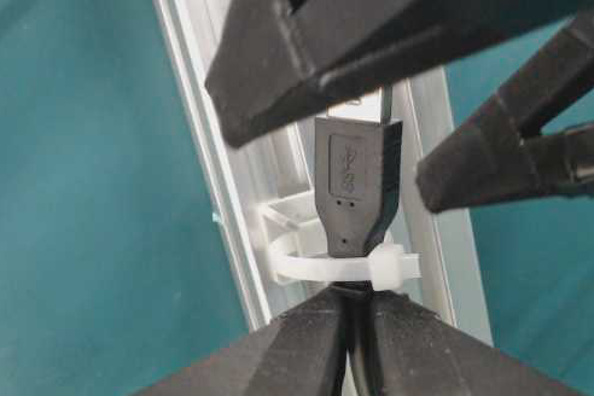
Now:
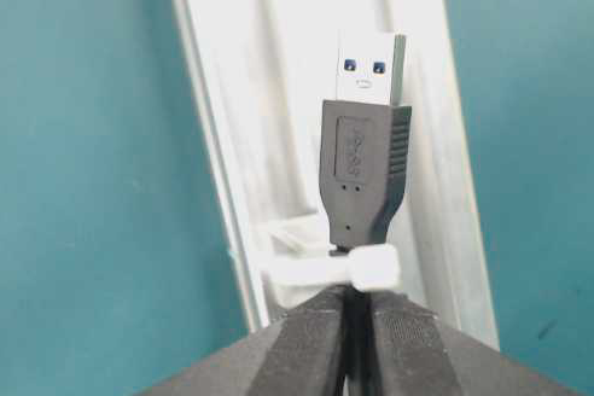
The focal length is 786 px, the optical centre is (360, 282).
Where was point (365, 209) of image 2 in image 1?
moved
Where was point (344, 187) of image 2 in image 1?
moved
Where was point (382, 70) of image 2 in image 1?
moved
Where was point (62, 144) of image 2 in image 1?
out of view
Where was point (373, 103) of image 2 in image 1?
moved
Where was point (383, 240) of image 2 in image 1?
moved
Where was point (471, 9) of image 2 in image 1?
out of view
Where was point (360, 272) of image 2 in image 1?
moved
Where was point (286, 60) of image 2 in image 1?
out of view
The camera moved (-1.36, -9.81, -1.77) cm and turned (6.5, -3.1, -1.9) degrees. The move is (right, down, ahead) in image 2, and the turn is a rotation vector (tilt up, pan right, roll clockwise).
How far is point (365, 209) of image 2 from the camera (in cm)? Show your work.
Match in image 1: it moved, so can't triangulate
Depth ≈ 12.9 cm
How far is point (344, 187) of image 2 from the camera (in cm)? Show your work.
Match in image 1: it moved, so can't triangulate
Depth ≈ 13.1 cm
